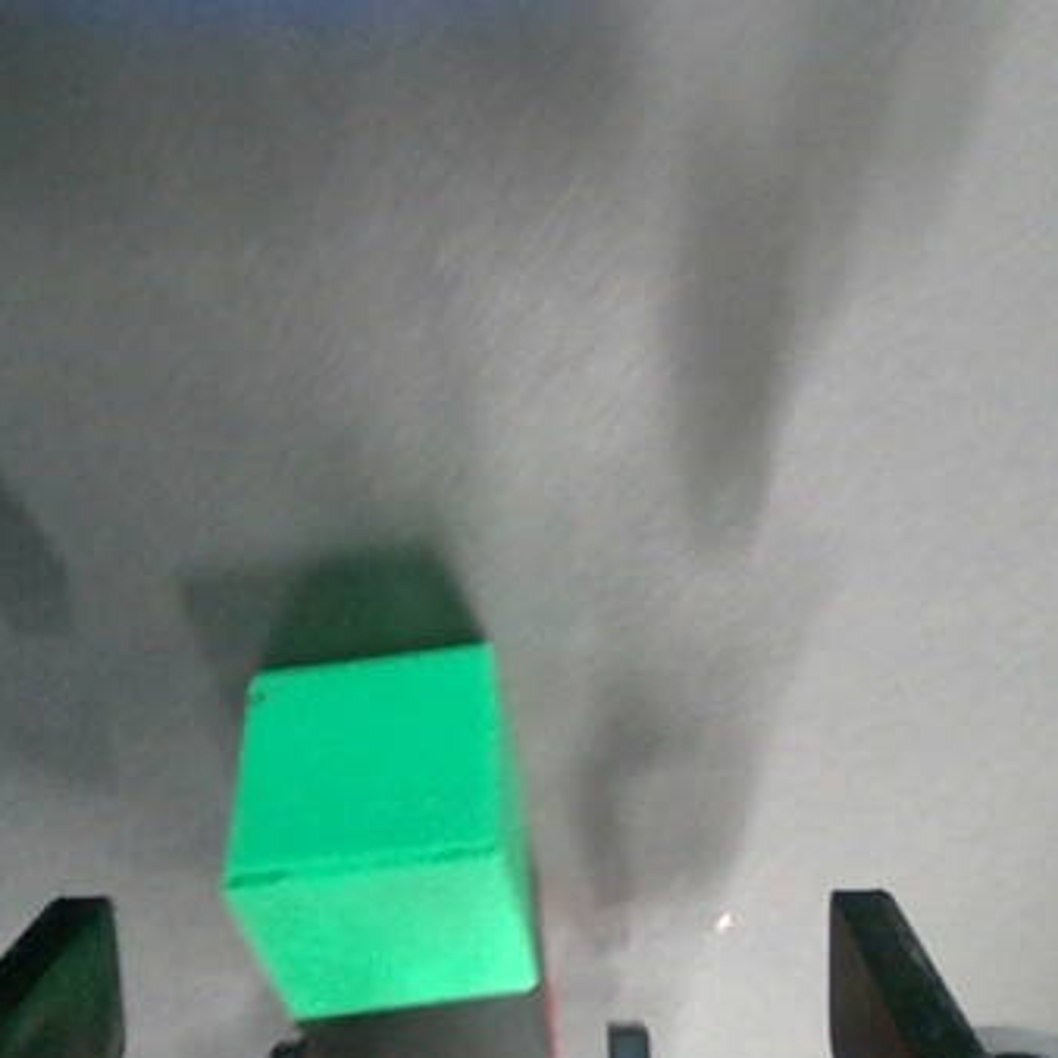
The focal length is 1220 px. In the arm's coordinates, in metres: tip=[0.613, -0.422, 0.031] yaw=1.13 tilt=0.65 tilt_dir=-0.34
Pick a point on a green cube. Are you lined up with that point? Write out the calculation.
Green cube: pixel (380, 852)
Spot straight below the gripper: (478, 972)
Offset right in the picture ≈ -0.010 m
Offset up in the picture ≈ 0.032 m
Picture right, in the arm's axes = (cos(yaw), sin(yaw)) = (cos(1.13), sin(1.13)) = (0.427, 0.904)
Picture up, in the arm's axes = (-sin(yaw), cos(yaw)) = (-0.904, 0.427)
Move = offset right · picture right + offset up · picture up = -0.010 · (0.427, 0.904) + 0.032 · (-0.904, 0.427) = (-0.033, 0.005) m
New position = tip + move = (0.613, -0.422) + (-0.033, 0.005) = (0.580, -0.417) m
Distance to move = √((-0.033)² + 0.005²) = 0.033 m
Lined up (within 0.02 m)? 0.033 ≥ 0.02, so no
